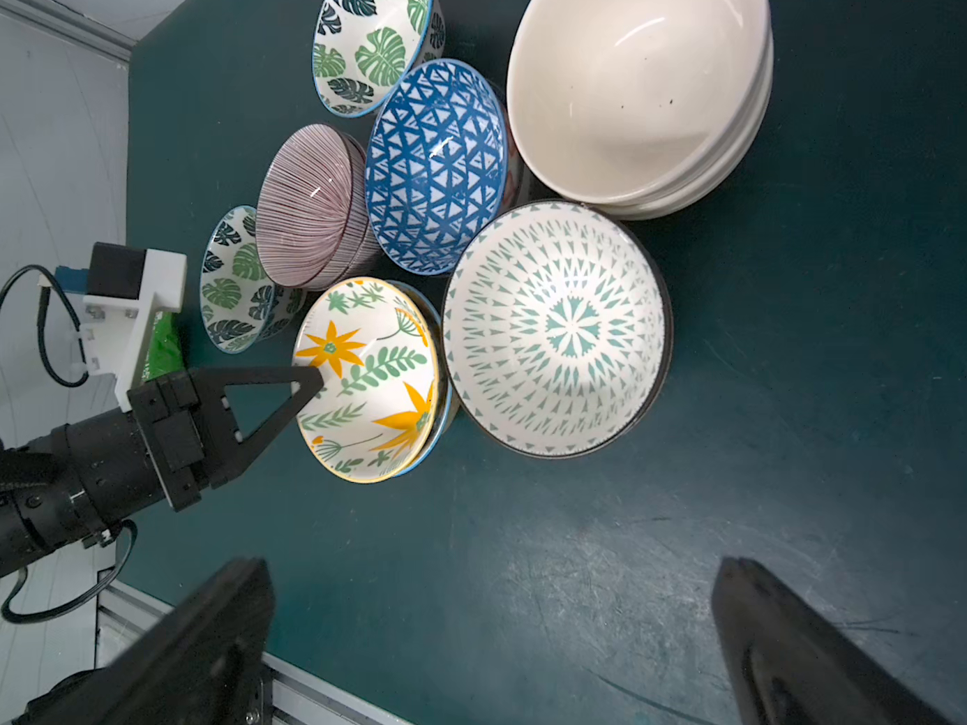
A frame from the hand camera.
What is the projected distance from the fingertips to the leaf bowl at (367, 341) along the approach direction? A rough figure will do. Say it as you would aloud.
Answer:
twenty-three centimetres
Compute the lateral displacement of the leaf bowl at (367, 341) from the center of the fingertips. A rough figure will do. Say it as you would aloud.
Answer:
left by eight centimetres
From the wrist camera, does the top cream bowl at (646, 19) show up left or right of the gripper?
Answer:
right
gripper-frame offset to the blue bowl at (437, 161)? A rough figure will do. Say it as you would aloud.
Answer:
left by three centimetres; up by four centimetres; forward by twenty-eight centimetres
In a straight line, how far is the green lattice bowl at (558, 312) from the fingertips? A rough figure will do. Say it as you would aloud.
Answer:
twenty centimetres
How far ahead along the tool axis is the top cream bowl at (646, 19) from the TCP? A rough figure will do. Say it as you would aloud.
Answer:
twenty-one centimetres
